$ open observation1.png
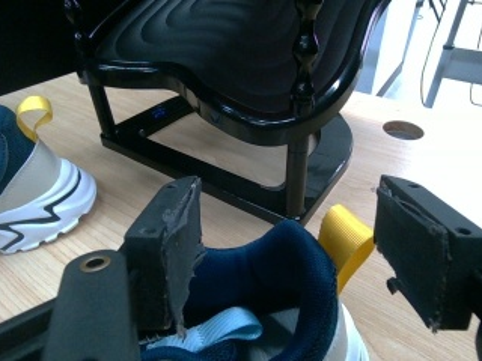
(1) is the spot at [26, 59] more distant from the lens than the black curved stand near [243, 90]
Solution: Yes.
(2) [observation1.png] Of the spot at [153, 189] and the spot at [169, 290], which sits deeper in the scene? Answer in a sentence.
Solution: Of the spot at [153, 189] and the spot at [169, 290], the more distant from the viewpoint is the spot at [153, 189].
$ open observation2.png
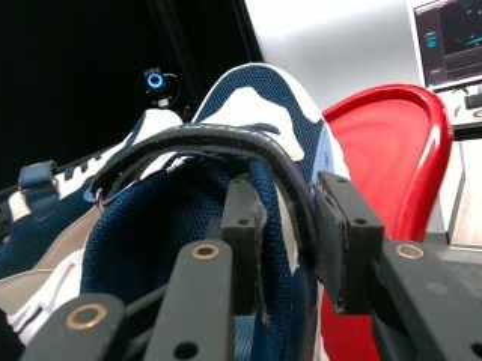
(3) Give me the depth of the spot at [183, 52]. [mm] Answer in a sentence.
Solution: The spot at [183, 52] appears at a camera distance of 1465 mm.
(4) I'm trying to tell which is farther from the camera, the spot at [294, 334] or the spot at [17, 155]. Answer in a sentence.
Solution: As for the spot at [294, 334] and the spot at [17, 155], the farther away is the spot at [17, 155].
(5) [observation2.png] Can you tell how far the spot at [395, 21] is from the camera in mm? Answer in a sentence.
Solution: From where the picture was taken, the spot at [395, 21] is about 1317 mm away.
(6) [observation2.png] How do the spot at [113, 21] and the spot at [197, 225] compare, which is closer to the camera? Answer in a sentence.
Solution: Comparing how far the spot at [113, 21] and the spot at [197, 225] are from the camera, the nearer is the spot at [197, 225].
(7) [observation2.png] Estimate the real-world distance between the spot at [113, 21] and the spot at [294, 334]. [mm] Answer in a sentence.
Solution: The direct distance between the spot at [113, 21] and the spot at [294, 334] works out to 1466 mm.
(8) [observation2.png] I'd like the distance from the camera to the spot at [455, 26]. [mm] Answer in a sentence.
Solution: The picture puts the spot at [455, 26] at a depth of 1219 mm.
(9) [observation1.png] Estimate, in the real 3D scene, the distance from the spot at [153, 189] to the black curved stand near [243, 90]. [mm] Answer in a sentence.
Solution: The segment joining the spot at [153, 189] and the black curved stand near [243, 90] has a length of 143 mm.
